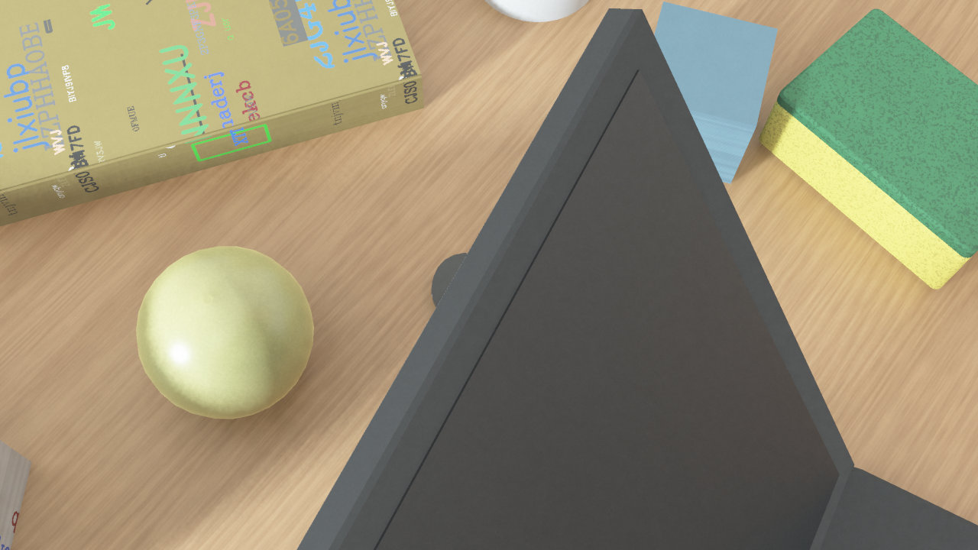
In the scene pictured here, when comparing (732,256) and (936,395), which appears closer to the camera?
(732,256)

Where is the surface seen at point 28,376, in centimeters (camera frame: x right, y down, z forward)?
(-16.1, 3.5, 39.7)

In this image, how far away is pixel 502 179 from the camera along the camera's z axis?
431 millimetres

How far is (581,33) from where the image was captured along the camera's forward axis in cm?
45.8

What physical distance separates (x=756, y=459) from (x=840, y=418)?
97 millimetres

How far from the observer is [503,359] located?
0.696ft

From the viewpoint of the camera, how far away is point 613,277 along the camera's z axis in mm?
238

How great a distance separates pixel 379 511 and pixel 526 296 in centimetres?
4.9

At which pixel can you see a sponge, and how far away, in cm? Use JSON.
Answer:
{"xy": [888, 143], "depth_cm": 40.0}

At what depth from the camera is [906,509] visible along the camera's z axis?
371 mm

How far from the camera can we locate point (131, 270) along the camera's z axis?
41.3 cm

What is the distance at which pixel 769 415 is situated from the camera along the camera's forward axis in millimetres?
314

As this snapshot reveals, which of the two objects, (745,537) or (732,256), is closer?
(732,256)

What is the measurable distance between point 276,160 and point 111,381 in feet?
0.33

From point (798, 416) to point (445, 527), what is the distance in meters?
0.16

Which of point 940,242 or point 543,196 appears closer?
point 543,196

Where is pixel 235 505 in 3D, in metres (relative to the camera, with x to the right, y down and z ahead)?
(-0.085, 0.077, 0.380)

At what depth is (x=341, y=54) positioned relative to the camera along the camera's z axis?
425 mm
